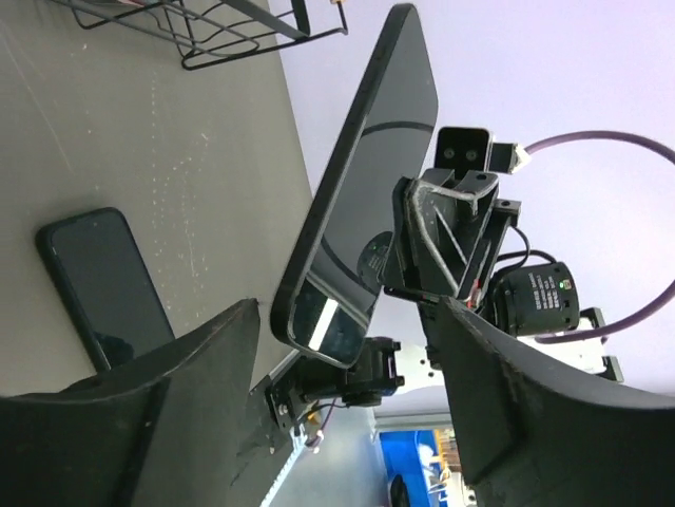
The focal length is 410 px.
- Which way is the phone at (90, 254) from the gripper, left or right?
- Left
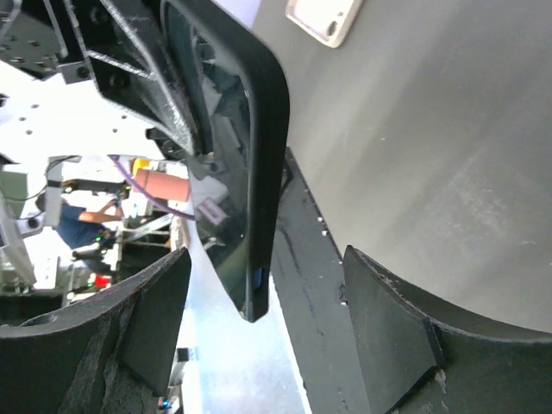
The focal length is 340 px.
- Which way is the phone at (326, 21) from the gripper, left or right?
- Right
